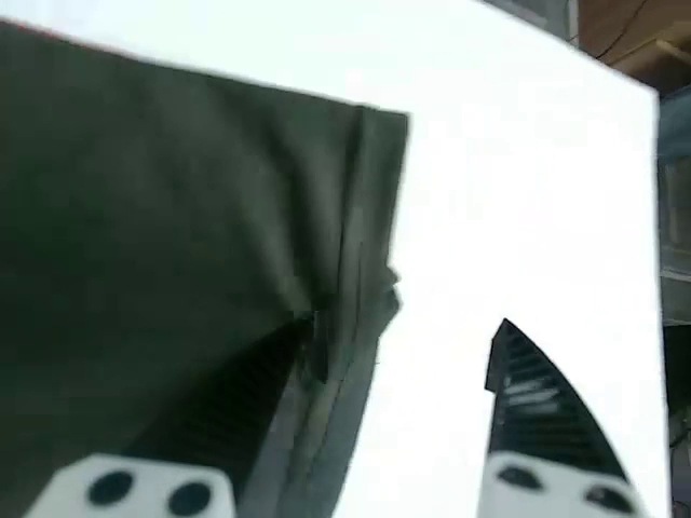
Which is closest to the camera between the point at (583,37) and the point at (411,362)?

The point at (411,362).

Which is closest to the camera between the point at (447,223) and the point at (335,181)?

The point at (335,181).

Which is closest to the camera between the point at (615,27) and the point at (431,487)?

The point at (431,487).

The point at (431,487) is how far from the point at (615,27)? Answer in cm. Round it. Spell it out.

One hundred forty-two centimetres.

